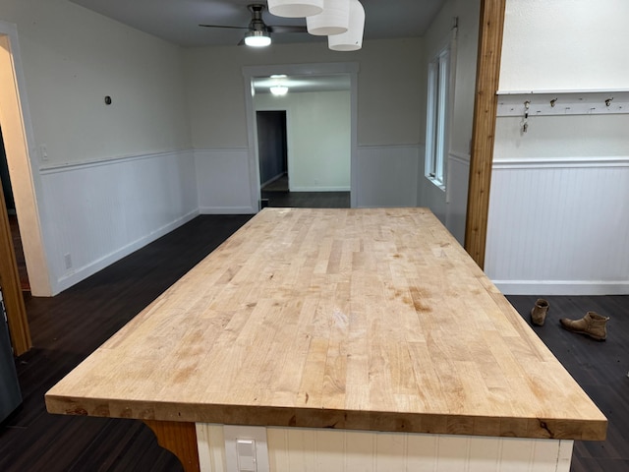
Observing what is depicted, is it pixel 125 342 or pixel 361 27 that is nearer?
pixel 125 342

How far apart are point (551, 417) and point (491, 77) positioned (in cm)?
272

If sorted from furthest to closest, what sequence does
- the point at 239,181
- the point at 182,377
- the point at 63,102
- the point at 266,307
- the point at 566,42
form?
the point at 239,181
the point at 63,102
the point at 566,42
the point at 266,307
the point at 182,377

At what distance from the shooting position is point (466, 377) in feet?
3.05

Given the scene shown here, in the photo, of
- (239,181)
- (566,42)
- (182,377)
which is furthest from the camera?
(239,181)

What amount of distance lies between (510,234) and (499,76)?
3.69 feet

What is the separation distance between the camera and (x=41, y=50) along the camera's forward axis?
11.5ft

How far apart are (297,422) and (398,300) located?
587 mm

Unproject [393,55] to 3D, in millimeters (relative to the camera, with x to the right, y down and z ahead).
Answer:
(1056, -2406, 5988)

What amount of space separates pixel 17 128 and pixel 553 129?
12.7 feet

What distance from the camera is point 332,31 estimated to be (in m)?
1.49

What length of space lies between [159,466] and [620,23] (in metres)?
3.68

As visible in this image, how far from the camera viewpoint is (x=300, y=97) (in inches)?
362

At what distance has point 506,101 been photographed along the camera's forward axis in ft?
10.1

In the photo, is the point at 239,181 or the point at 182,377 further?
the point at 239,181

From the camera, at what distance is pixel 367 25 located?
5074mm

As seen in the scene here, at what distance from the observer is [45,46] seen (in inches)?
140

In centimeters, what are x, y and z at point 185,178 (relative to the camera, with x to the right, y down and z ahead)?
(-181, -80, 628)

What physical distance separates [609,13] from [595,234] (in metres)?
1.49

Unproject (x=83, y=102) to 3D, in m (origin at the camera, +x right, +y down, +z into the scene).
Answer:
(-2.08, -1.20, 4.03)

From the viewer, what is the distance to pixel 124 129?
4.75m

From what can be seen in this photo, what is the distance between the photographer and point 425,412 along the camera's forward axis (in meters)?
0.83

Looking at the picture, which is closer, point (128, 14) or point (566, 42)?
point (566, 42)
